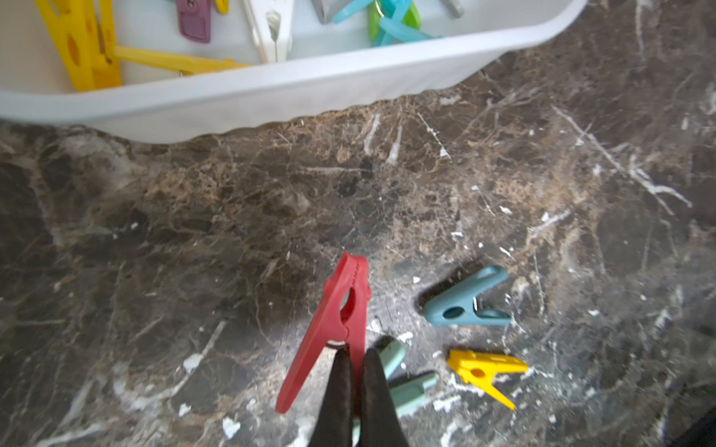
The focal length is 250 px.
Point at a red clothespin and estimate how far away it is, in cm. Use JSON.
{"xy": [336, 310], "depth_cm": 8.5}
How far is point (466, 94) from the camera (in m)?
0.166
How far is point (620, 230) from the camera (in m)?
0.203
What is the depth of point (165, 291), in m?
0.125
